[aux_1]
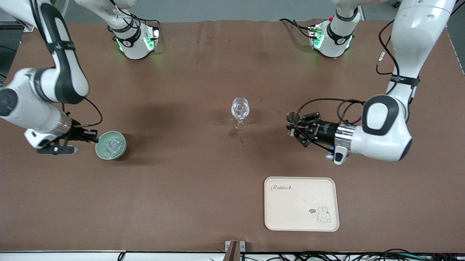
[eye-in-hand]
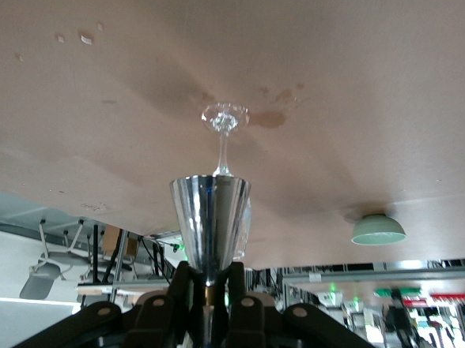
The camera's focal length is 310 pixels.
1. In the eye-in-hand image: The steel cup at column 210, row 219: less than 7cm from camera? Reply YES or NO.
NO.
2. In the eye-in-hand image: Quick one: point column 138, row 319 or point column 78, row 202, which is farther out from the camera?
Point column 78, row 202.
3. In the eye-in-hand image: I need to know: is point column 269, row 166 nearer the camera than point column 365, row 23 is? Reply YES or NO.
NO.
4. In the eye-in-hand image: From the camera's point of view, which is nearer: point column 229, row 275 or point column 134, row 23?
Point column 229, row 275.
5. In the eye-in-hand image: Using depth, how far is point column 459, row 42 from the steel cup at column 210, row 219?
About 34.3cm.
